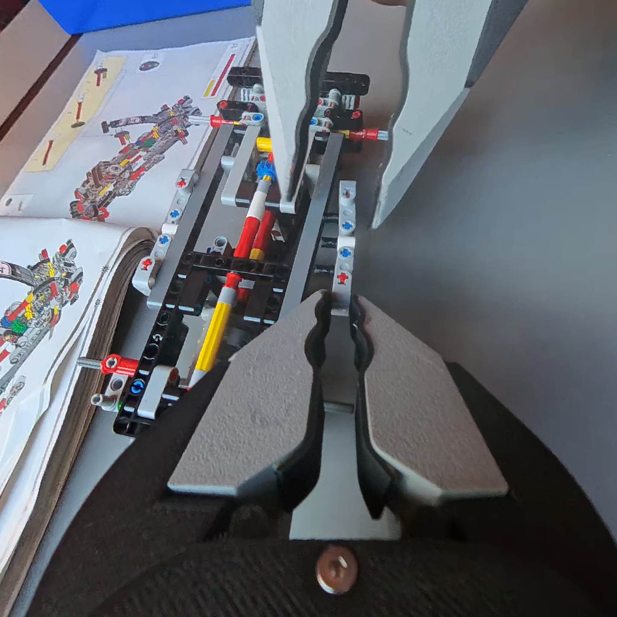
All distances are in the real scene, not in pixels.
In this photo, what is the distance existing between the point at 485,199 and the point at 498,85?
0.352ft

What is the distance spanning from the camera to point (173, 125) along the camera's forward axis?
0.332m

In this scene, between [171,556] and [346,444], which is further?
[346,444]

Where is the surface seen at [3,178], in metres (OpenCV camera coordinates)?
(-0.290, -0.122, 0.374)

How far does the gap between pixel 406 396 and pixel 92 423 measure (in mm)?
206

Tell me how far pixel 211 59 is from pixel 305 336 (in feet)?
1.243

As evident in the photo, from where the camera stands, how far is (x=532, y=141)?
0.713 feet

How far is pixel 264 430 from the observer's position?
75 millimetres

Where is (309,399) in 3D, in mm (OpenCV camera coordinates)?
(1, 22, 82)

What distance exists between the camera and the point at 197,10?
0.429 meters

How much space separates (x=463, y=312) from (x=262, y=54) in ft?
0.480

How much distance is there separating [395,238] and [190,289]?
0.404ft

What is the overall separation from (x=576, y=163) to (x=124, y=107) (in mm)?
397

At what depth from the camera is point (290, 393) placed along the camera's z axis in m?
0.085

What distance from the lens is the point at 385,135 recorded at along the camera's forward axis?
20.2 cm

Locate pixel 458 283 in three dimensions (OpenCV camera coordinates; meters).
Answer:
(0.086, -0.013, 0.187)

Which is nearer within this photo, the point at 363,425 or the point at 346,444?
the point at 363,425

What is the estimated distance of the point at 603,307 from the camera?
6.25 inches

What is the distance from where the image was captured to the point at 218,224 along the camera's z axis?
0.819ft

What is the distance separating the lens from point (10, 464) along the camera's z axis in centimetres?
19.9
